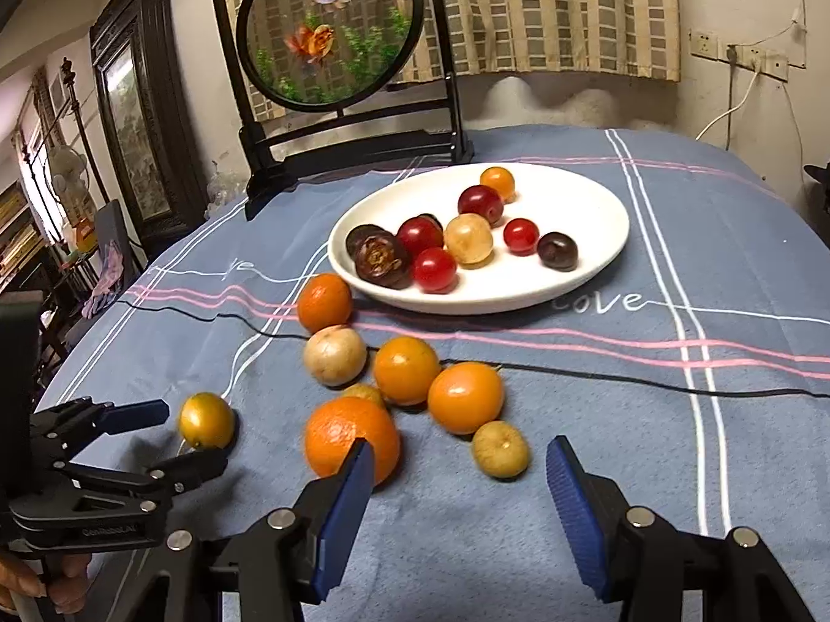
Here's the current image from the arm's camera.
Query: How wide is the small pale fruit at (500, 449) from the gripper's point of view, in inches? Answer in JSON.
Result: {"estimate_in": 1}
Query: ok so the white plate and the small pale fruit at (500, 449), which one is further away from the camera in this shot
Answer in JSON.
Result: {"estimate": "white plate"}
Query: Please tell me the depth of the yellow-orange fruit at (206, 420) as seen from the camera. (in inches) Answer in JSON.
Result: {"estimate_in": 7}
